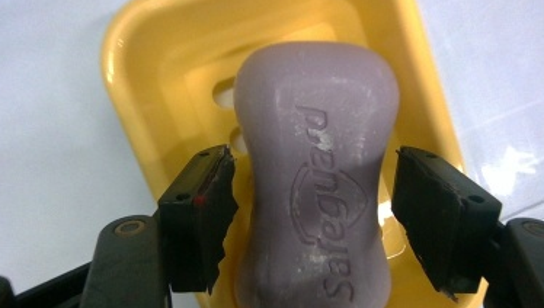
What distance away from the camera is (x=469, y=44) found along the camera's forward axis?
0.13m

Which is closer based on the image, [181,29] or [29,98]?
[181,29]

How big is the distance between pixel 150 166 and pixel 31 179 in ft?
0.22

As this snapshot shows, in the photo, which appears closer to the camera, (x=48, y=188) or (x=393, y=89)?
(x=393, y=89)

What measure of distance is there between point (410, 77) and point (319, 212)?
5.2cm

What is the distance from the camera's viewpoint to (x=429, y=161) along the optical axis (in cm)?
8.1

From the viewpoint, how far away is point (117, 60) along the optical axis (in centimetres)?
8.5

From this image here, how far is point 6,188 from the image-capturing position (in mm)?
121

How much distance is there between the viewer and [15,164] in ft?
0.39

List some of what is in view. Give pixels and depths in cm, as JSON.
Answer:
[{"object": "soap", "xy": [314, 196], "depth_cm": 7.7}]

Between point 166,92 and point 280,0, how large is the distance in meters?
0.05

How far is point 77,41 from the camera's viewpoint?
118mm

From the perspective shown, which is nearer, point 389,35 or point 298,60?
point 298,60

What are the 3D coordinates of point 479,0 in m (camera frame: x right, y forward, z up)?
(0.084, 0.125, 0.063)

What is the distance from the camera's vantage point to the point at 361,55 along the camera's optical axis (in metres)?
0.08

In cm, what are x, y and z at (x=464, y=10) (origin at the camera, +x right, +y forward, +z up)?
(7.8, 12.5, 5.8)

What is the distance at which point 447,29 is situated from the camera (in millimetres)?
125
